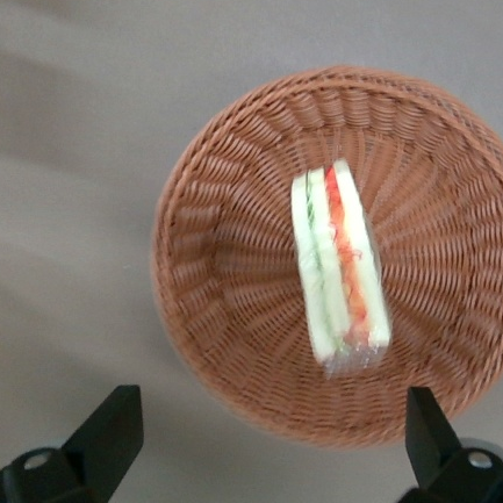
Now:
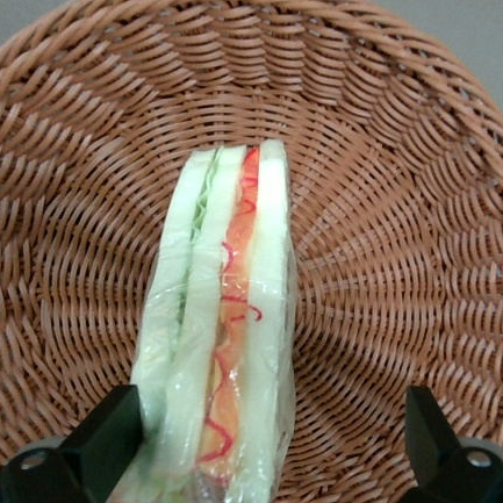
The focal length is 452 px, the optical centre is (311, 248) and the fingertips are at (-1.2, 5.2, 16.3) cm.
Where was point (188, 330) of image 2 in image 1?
[326, 270]
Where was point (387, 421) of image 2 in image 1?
[451, 317]
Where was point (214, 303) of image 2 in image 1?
[335, 255]
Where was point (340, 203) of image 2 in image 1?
[388, 185]
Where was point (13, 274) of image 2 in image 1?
[206, 276]
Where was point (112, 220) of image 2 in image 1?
[253, 230]
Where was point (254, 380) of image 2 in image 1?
[367, 285]
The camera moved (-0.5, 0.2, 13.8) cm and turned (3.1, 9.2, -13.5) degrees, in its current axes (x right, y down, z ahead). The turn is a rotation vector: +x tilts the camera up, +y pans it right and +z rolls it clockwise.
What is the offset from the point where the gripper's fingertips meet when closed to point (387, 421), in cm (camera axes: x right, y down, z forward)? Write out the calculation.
In image 1: (451, 317)
Lens distortion: small
Corrected for the turn = (451, 317) rotated by (-3.1, -9.2, 13.5) degrees = (354, 361)
Shift in y = 361 - 421 = -60 px
Pixels from centre = 361 - 248 = 113 px
Depth = (focal length * move down - pixels from centre * move ahead) / shift = (452 * 0.2 - 113 * 13.8) / (-60) = (90.4 - 1559.4) / (-60) = -1469 / (-60) = 24.5 cm
Right of the camera = (x - centre x) * depth / focal length = (387 - 311) * 24.5 / 452 = 4.1 cm
Down from the camera = (y - centre y) * depth / focal length = (421 - 248) * 24.5 / 452 = 9.4 cm
From the fingertips = (right, down, depth) - fingertips = (4.1, 9.4, 24.5) - (-1.2, 5.2, 16.3) = (5.3, 4.2, 8.2) cm
Would the fingertips close on that exact spot? no
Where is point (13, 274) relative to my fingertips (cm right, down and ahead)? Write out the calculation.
In image 1: (206, 276)
Lens distortion: small
Corrected for the turn = (206, 276) rotated by (-3.1, -9.2, 13.5) degrees = (119, 267)
Shift in x = 119 - 13 = 106 px
Pixels from centre = 119 - 311 = -192 px
Depth = (focal length * move right - pixels from centre * move ahead) / shift = (452 * (-0.5) - (-192) * 13.8) / 106 = (-226 - (-2649.6)) / 106 = 2423.6 / 106 = 22.9 cm
Right of the camera ~ -15.3 cm
Down from the camera ~ 1.3 cm
From the fingertips = (right, down, depth) - fingertips = (-15.3, 1.3, 22.9) - (-1.2, 5.2, 16.3) = (-14.1, -3.9, 6.6) cm
Would the fingertips close on that exact spot? no
